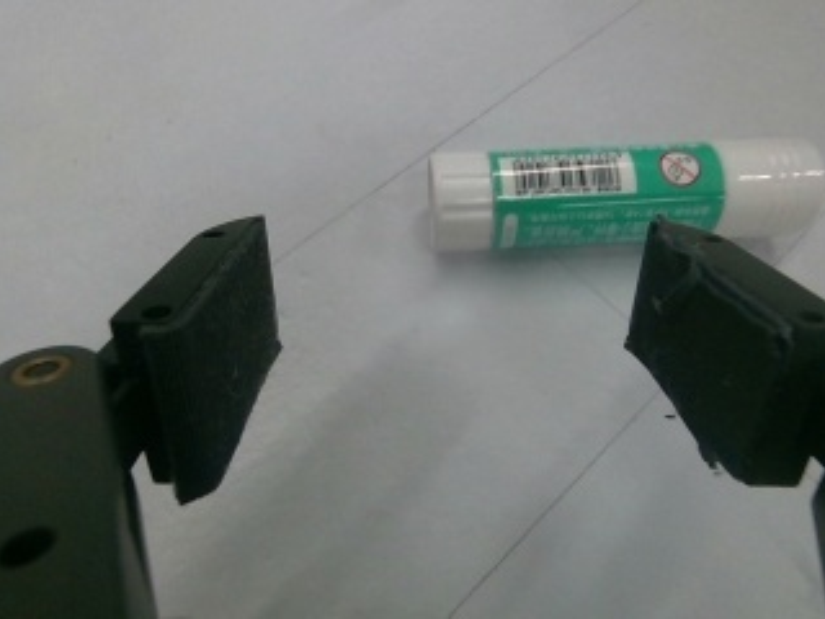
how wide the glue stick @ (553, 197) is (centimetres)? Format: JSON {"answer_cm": 2.3}
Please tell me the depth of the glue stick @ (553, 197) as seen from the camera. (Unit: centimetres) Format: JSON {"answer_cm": 13.4}
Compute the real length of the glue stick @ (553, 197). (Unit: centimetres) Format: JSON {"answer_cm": 9.6}
